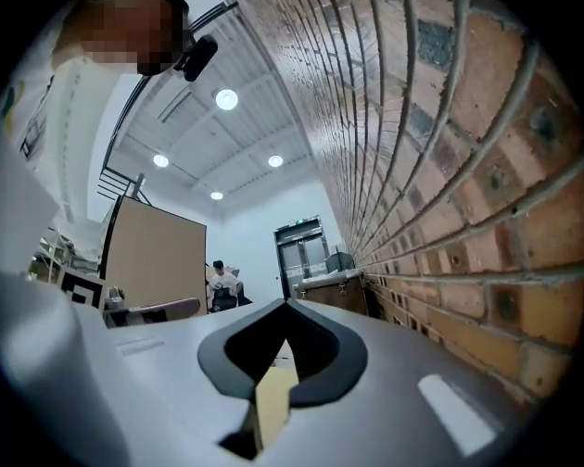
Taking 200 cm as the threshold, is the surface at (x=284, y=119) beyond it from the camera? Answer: yes
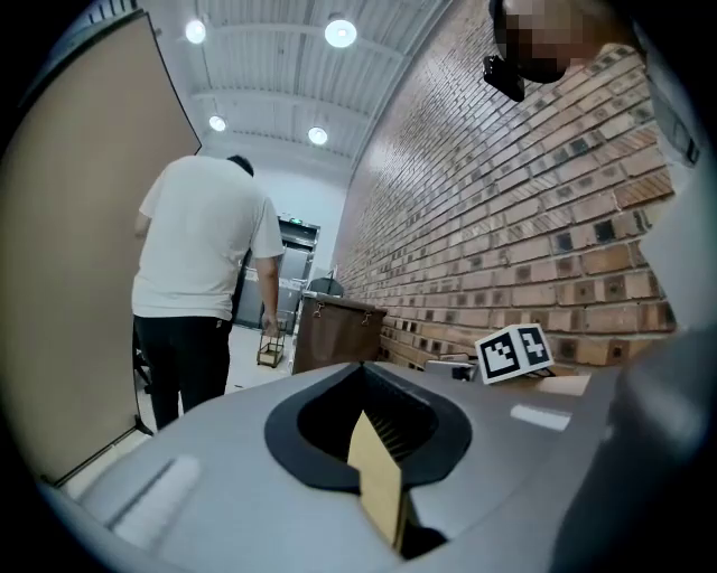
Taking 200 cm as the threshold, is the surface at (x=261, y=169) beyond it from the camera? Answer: yes
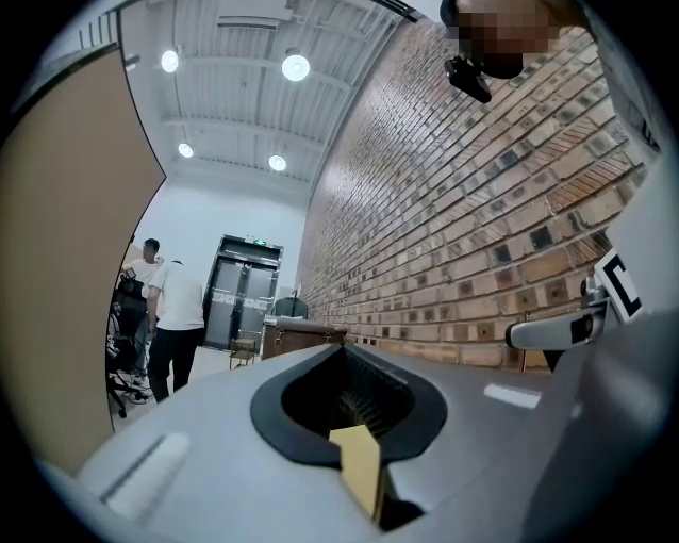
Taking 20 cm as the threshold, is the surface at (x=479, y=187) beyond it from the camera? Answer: yes
